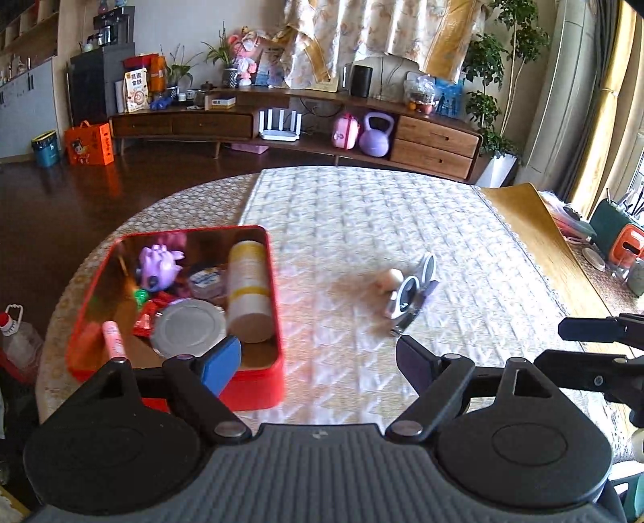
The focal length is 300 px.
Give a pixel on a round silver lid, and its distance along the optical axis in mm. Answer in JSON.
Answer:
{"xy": [189, 328], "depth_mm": 247}

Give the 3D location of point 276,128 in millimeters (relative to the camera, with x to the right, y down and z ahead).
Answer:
(-268, -891, 1773)

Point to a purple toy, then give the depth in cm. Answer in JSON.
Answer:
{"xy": [159, 266], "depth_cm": 28.1}

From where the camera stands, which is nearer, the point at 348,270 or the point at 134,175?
the point at 348,270

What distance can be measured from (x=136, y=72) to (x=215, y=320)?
2214 millimetres

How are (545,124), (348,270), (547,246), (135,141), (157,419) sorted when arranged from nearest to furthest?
(157,419), (348,270), (547,246), (545,124), (135,141)

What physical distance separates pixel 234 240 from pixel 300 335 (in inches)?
5.04

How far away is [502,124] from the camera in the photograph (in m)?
1.455

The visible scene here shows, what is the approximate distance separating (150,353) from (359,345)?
207mm

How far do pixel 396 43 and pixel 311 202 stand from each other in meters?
1.555

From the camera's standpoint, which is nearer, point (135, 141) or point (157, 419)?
point (157, 419)

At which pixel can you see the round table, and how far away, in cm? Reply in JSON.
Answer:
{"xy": [362, 209], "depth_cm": 50.5}

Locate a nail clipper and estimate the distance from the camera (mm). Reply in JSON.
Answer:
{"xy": [403, 324], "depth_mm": 316}

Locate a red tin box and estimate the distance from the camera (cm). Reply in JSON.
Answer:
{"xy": [250, 386], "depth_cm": 19.8}

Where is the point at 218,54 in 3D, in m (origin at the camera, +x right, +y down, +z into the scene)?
(-0.639, -1.364, 1.485)

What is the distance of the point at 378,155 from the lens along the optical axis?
1.651 m

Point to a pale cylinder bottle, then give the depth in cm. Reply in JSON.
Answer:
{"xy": [248, 294], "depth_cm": 25.9}

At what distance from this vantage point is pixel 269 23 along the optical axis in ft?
4.678

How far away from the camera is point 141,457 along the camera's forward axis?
0.142 ft

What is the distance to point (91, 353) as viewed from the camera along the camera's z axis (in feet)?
0.694

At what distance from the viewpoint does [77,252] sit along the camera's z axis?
1042 millimetres

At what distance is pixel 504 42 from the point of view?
1.152 meters

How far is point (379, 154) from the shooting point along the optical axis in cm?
164.6
